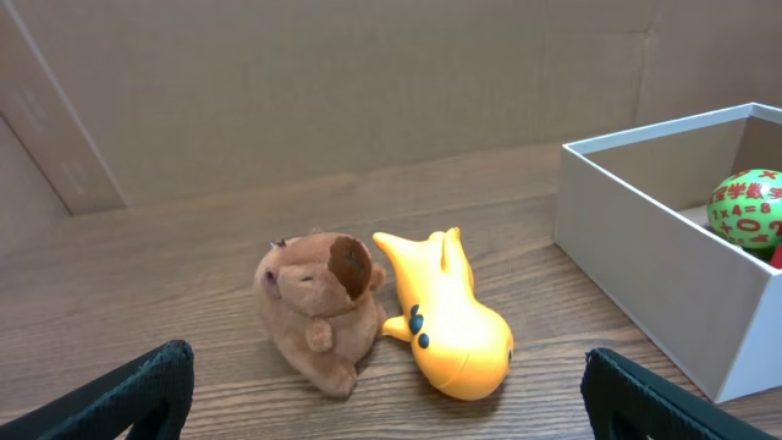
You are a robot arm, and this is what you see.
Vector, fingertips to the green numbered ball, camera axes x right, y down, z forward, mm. (281, -50, 216)
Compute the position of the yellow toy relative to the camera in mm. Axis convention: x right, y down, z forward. (37, 65, 238)
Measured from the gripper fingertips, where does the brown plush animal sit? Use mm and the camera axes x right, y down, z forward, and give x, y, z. (-45, 1, 151)
